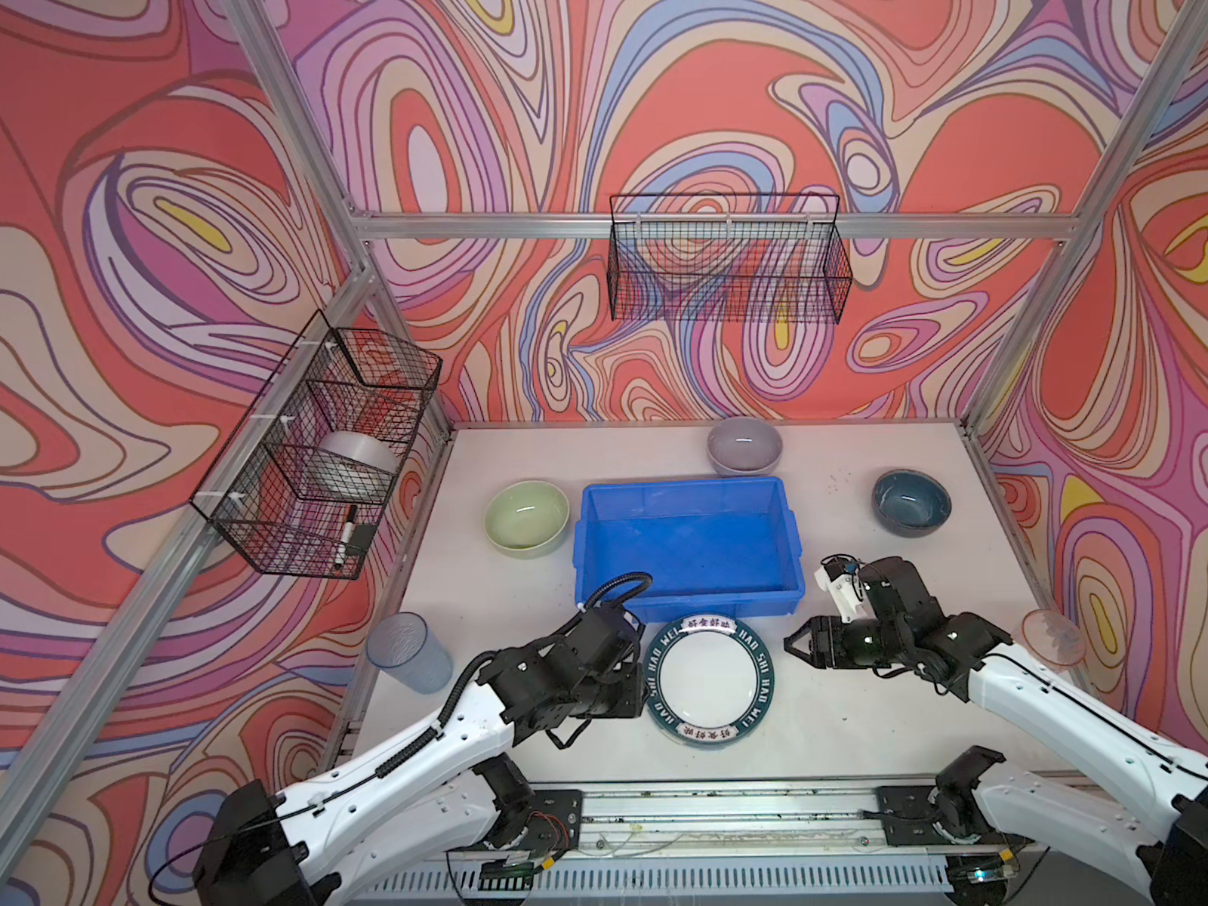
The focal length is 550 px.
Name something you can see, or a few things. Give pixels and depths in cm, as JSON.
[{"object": "dark blue bowl", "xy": [910, 503], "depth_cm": 109.0}, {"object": "green bowl", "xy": [523, 519], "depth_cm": 105.3}, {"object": "grey purple bowl", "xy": [744, 445], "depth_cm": 115.7}, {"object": "clear blue plastic cup", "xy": [423, 660], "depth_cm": 75.6}]
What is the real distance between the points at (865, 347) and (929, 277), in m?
0.175
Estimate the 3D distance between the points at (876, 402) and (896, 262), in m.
0.336
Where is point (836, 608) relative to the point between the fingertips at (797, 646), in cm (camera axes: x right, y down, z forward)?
3.8, -7.3, -7.0
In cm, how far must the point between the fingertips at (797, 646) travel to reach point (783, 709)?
11.6
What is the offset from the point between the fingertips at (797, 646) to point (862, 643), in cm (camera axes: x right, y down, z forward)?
5.9, -3.8, -11.2
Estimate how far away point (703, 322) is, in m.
1.113
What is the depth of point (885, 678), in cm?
67.9
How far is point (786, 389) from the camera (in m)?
1.226
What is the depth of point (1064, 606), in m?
0.990
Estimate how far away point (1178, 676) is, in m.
0.759
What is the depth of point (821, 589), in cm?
77.8
